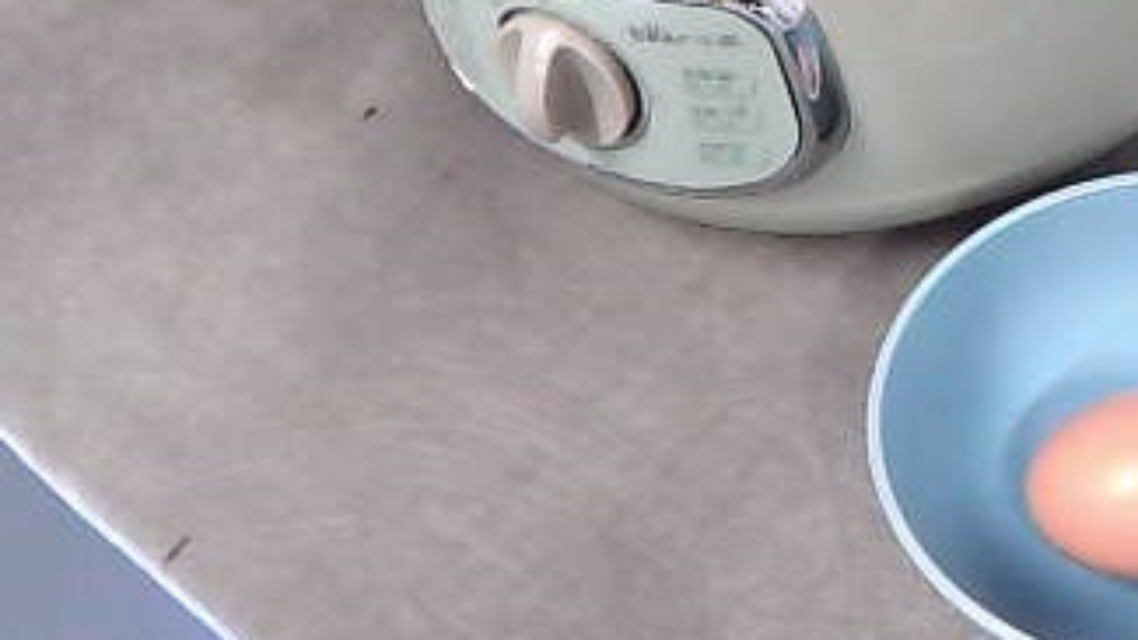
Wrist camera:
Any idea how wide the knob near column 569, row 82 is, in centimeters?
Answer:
Approx. 3.0 centimeters
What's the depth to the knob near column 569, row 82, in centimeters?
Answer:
Approx. 36.8 centimeters
